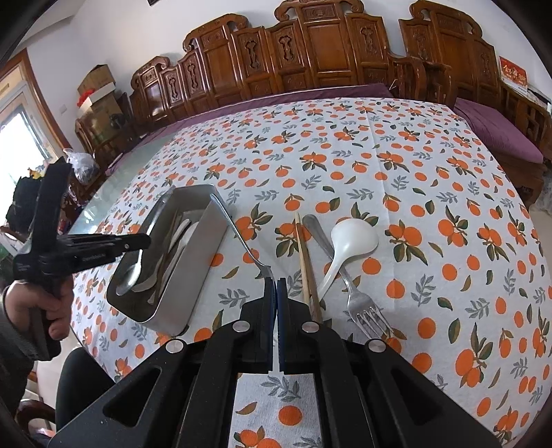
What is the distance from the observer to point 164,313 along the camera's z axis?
0.19 m

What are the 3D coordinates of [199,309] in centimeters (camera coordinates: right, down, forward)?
(-9.0, 9.2, 23.3)

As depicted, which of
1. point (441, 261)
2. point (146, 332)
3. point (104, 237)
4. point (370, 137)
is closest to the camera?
point (441, 261)

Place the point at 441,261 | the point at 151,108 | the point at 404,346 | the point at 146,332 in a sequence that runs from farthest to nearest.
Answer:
the point at 151,108
the point at 146,332
the point at 441,261
the point at 404,346

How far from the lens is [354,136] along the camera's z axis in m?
0.38

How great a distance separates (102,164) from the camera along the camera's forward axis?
1.33 metres

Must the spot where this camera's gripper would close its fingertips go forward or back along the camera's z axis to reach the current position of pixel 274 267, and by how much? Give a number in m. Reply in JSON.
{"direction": "forward", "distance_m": 0.115}

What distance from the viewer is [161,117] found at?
1462mm

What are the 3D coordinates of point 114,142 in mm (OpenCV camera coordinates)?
(-1429, -802, 1361)

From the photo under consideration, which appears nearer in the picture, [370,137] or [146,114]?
[370,137]

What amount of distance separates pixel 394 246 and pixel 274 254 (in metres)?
0.14

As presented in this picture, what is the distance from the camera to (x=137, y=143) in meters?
1.45

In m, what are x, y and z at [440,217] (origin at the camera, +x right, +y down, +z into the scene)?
(0.218, -0.019, 0.217)

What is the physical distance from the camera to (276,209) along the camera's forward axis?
0.30m

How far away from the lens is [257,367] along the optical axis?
0.224ft

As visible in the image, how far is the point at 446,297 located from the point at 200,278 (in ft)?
0.94

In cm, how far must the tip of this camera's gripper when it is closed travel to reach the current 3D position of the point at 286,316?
4.0

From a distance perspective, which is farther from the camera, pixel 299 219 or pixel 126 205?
pixel 126 205

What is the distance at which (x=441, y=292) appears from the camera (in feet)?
0.54

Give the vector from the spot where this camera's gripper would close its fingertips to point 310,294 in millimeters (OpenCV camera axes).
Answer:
(35, 27, 79)

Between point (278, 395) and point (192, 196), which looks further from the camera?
point (192, 196)

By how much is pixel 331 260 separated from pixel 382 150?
246mm

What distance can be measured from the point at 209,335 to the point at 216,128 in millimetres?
620

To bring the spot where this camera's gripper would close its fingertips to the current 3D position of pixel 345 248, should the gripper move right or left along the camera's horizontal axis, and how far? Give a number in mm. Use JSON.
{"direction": "right", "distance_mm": 73}

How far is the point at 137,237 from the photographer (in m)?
0.22

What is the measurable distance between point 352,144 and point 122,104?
7.410 feet

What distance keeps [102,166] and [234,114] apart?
1.53 meters
